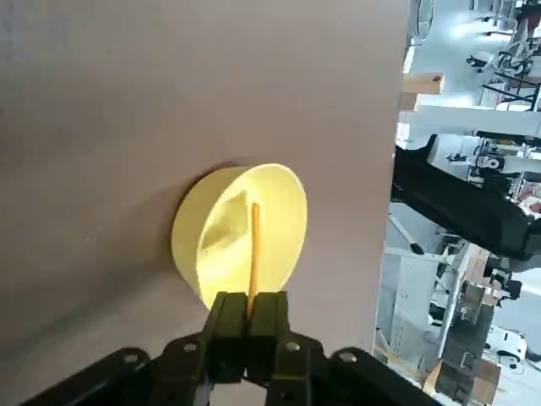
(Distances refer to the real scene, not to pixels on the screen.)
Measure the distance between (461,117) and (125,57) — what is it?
2.324 metres

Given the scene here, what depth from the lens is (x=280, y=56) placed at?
0.904ft

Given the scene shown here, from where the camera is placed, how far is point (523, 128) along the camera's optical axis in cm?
191.0

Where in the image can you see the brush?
(255,245)

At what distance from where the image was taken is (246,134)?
26.7 centimetres

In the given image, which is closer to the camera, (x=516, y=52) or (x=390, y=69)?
(x=390, y=69)

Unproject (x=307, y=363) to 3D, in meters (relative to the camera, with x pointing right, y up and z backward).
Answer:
(0.010, -0.045, -0.093)

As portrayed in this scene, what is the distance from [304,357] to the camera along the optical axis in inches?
3.77

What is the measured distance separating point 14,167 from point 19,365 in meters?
0.108

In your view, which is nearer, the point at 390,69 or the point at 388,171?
the point at 390,69

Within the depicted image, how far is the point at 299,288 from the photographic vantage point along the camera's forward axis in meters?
0.403

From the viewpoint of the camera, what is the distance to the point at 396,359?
268.1 cm

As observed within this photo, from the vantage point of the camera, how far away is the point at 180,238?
8.60 inches

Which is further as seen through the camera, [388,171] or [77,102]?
[388,171]

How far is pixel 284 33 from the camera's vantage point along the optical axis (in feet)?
0.893

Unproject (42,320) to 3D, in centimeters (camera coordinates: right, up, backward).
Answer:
(-12.8, -6.3, -17.9)

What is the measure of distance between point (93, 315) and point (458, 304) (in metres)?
2.608

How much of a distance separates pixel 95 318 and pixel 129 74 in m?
0.149
